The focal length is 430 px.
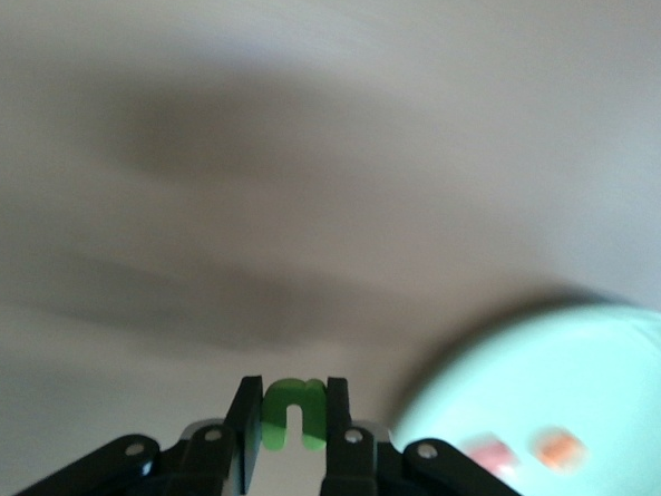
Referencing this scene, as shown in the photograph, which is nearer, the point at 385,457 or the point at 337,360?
the point at 385,457

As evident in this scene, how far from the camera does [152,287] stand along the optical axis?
19.4 cm

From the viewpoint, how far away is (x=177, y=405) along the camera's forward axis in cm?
22.1

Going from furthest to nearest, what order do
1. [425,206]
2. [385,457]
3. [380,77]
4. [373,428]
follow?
[425,206], [380,77], [373,428], [385,457]

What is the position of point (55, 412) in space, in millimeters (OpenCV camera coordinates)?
(-137, 82, 212)

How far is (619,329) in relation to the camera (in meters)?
0.239

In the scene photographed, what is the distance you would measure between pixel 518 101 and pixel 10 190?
215mm

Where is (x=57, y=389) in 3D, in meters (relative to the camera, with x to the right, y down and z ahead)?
(-0.133, 0.069, 0.207)

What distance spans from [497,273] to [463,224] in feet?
0.115

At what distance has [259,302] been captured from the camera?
0.205m

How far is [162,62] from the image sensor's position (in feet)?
0.526

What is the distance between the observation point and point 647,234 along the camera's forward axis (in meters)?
0.225

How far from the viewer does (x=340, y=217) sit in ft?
0.640

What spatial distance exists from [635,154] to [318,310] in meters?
0.170

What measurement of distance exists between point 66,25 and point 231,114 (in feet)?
0.210

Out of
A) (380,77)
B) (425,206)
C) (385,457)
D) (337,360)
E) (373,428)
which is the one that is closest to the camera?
(385,457)

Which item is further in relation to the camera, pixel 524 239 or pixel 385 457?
pixel 524 239

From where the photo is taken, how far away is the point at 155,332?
20.3 cm

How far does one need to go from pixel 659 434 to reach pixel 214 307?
0.942 feet

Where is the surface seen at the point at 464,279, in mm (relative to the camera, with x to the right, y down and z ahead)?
(67, 16, 217)

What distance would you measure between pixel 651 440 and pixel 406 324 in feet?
0.637

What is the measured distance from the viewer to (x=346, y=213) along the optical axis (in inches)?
7.68
